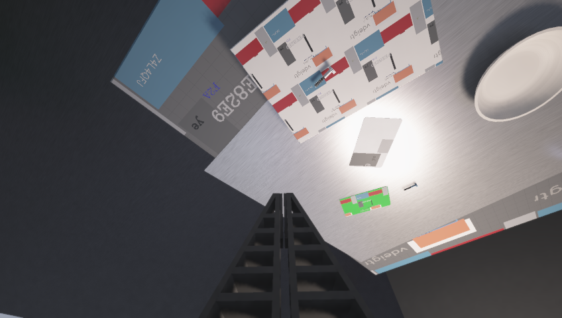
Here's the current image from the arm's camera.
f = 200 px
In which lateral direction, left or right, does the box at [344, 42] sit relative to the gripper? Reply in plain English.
Right for the box.
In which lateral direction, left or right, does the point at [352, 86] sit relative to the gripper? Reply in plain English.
Right for the point at [352, 86].
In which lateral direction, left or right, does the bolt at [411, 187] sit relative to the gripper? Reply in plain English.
Right for the bolt at [411, 187].
